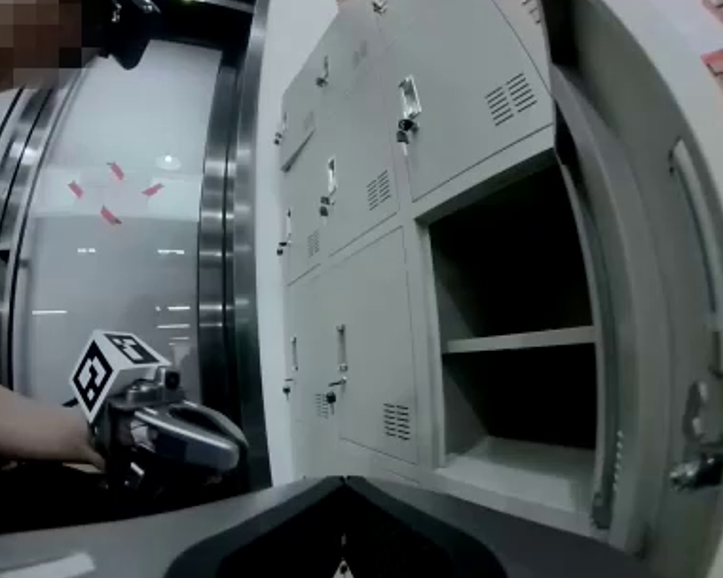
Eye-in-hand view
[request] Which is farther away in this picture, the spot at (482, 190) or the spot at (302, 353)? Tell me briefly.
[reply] Looks like the spot at (302, 353).
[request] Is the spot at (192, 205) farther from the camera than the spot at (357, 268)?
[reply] yes
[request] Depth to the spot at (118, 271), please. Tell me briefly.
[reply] Maybe 0.803 meters.
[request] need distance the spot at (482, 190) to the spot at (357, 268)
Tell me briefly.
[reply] Roughly 0.301 meters in a straight line.
